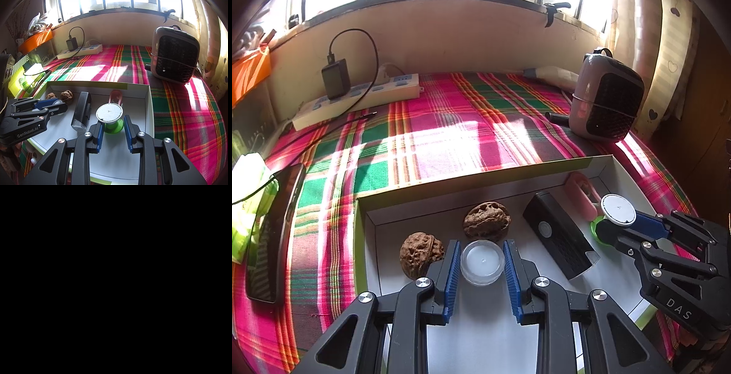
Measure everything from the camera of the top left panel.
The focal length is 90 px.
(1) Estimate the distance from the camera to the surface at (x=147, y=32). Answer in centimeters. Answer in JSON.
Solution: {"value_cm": 33.7}
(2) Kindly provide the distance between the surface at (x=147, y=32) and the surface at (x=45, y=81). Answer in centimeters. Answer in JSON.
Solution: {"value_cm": 50.8}
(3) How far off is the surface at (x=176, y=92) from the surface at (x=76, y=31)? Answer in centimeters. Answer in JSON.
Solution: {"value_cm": 55.4}
